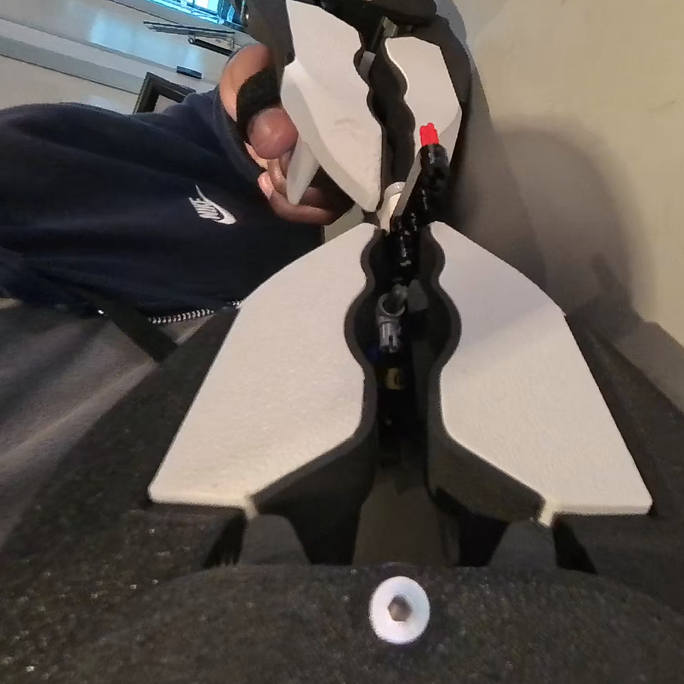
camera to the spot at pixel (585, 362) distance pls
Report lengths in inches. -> The spot at pixel (585, 362) has a depth from the camera of 3.2 inches.
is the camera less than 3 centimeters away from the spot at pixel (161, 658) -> No.
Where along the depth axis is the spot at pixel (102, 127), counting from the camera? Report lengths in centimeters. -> In this image, the depth of the spot at pixel (102, 127) is roughly 31.5 centimeters.
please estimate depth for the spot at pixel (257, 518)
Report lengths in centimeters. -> Measured from the camera, the spot at pixel (257, 518) is 6.7 centimeters away.
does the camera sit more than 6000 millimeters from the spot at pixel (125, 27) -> No.
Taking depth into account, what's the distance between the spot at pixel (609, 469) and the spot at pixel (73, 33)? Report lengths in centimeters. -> The straight-line distance between the spot at pixel (609, 469) and the spot at pixel (73, 33) is 407.9 centimeters.
